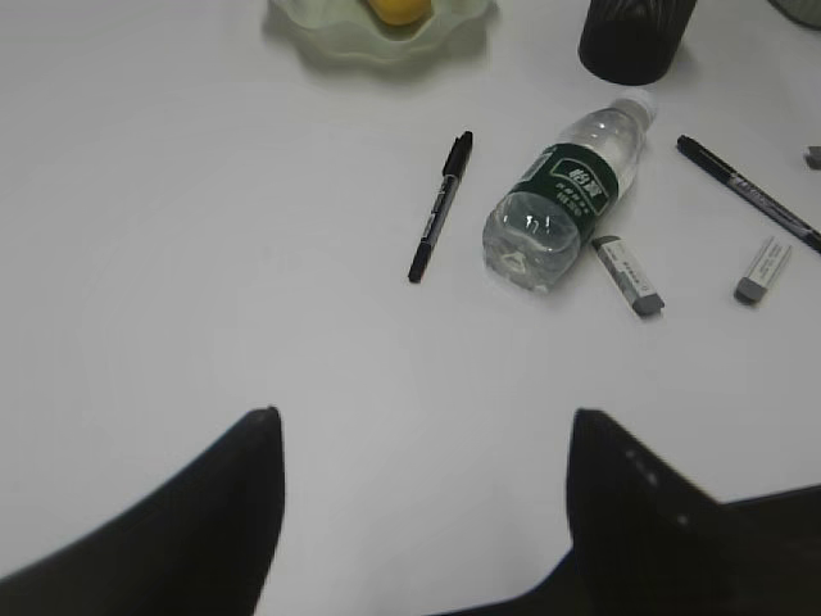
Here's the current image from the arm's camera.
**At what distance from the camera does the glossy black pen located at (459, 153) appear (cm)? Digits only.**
46.2

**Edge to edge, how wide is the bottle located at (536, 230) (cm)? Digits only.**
5.4

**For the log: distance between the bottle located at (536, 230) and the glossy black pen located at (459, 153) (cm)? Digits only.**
11.4

